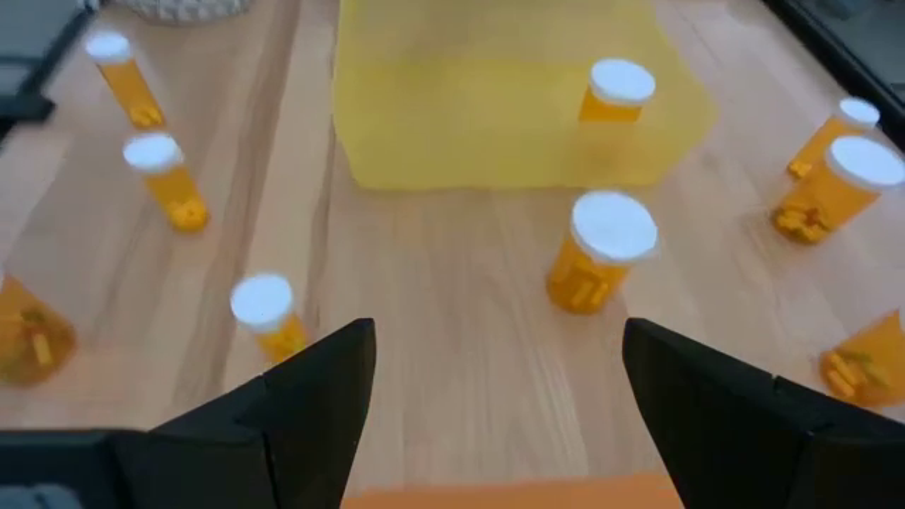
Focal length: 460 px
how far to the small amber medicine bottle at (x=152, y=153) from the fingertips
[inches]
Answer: 9.3
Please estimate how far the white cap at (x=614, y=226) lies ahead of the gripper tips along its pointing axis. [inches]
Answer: 5.2
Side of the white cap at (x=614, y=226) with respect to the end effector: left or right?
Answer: right
